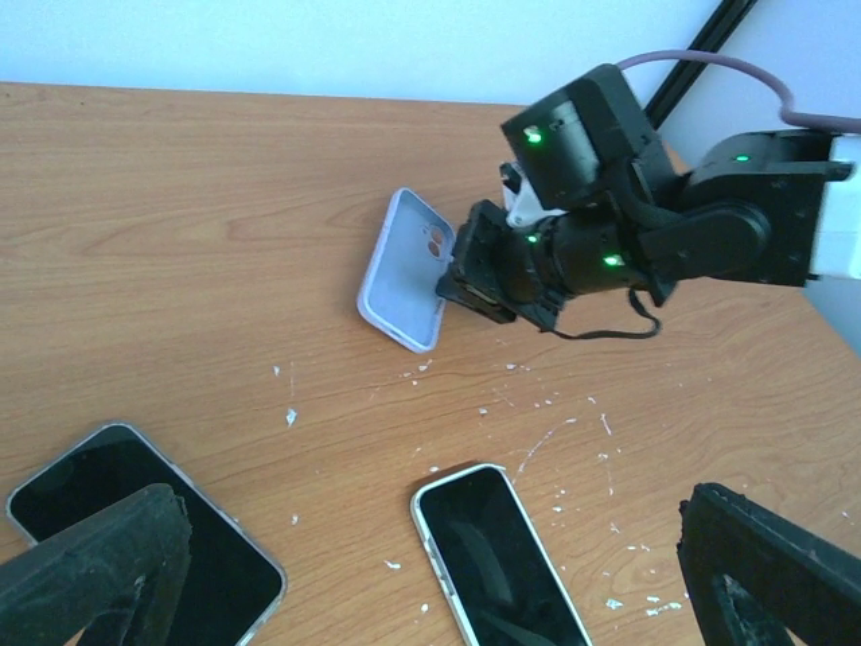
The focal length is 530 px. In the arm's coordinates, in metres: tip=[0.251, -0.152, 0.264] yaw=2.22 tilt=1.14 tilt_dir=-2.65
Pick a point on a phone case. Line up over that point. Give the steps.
Phone case: at (401, 269)
Spot straight below the gripper: below the picture
Error right in the picture ≈ 0.049 m
Error up in the picture ≈ 0.295 m
Picture right, in the arm's axes = (cos(yaw), sin(yaw)) = (cos(2.22), sin(2.22)) = (-0.605, 0.797)
Picture up, in the arm's axes = (-sin(yaw), cos(yaw)) = (-0.797, -0.605)
Move = error right · picture right + error up · picture up = 0.049 · (-0.605, 0.797) + 0.295 · (-0.797, -0.605) = (-0.265, -0.139) m
Goal = tip + move = (0.251, -0.152) + (-0.265, -0.139) = (-0.014, -0.291) m
Length of the move = √((-0.265)² + (-0.139)²) = 0.299 m
Lined up before the move (within 0.02 m)? 0.299 ≥ 0.02, so no
